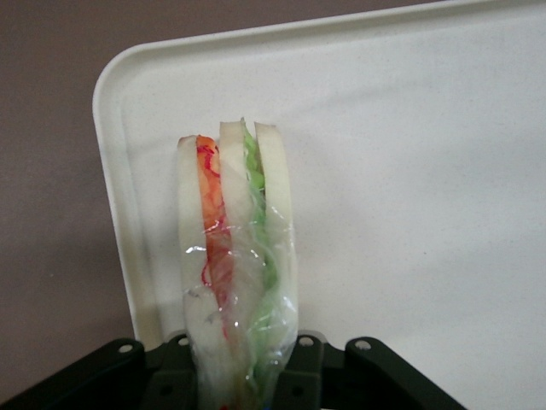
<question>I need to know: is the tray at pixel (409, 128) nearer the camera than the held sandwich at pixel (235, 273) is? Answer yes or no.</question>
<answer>No.</answer>
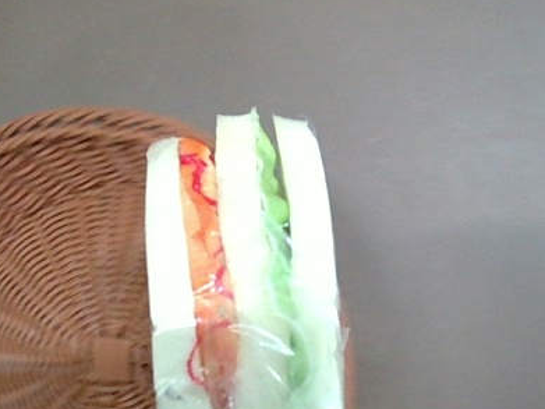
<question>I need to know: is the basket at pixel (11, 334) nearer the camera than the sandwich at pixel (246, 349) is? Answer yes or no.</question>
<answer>No.</answer>
